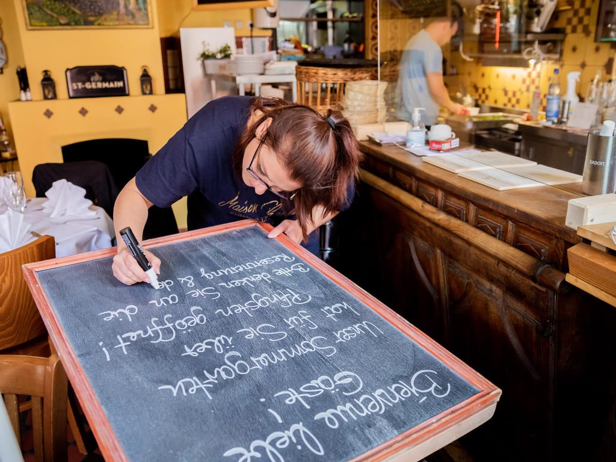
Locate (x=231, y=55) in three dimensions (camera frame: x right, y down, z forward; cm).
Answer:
(-80, -184, 544)

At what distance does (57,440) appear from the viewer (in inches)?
52.3

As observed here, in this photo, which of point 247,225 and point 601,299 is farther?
point 247,225

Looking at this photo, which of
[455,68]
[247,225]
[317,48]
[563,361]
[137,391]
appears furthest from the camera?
[317,48]

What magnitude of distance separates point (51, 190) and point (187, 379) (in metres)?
2.19

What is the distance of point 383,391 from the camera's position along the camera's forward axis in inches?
42.3

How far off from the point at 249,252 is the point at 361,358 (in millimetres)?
717

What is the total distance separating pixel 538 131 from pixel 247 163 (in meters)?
2.86

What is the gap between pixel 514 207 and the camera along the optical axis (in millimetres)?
1649

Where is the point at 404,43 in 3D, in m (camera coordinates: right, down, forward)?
(0.77, -1.50, 4.09)

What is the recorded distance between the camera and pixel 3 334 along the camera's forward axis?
212 cm

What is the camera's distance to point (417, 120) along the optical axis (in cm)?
270

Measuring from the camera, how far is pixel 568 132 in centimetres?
352

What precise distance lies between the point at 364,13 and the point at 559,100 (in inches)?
189

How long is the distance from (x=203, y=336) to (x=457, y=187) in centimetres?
114

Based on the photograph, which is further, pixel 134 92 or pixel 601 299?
pixel 134 92

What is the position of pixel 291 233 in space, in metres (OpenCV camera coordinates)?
(-0.06, 0.01, 1.99)

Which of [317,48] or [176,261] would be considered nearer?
[176,261]

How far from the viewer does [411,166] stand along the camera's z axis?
231cm

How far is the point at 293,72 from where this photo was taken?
4856 millimetres

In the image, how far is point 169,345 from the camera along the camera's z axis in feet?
4.15

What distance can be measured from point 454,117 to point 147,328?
3.30 meters

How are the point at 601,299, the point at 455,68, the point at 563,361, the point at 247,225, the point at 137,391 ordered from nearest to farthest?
1. the point at 137,391
2. the point at 601,299
3. the point at 563,361
4. the point at 247,225
5. the point at 455,68
